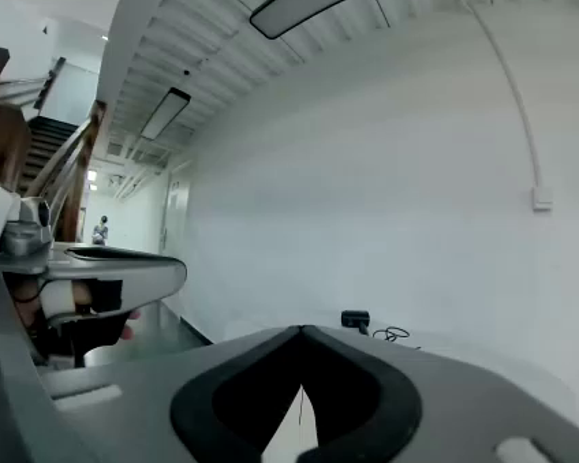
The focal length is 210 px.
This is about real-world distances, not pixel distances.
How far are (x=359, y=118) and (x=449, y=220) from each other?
757 mm

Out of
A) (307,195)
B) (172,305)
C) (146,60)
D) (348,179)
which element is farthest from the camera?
(172,305)

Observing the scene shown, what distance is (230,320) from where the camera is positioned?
1653 millimetres

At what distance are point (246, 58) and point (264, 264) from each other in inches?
68.97

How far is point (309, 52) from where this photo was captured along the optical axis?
1362 mm

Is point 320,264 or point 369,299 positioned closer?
point 369,299

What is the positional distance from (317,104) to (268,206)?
81.6 centimetres

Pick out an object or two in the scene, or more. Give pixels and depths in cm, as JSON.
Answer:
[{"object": "hair dryer", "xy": [354, 320], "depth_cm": 82.2}]

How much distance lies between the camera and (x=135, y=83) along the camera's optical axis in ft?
5.661

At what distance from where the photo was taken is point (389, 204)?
0.922 m

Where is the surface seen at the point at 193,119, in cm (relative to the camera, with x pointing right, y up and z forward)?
(-138.3, 157.9, 258.3)

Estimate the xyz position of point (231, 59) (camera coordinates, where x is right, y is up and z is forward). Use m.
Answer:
(-0.535, 1.522, 1.484)

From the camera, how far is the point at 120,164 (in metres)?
3.646

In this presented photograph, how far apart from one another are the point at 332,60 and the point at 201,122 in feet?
7.080

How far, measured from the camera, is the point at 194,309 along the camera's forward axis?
83.48 inches

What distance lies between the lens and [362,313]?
843 millimetres

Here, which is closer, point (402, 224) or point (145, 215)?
point (402, 224)

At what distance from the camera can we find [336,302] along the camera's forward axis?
1.046m
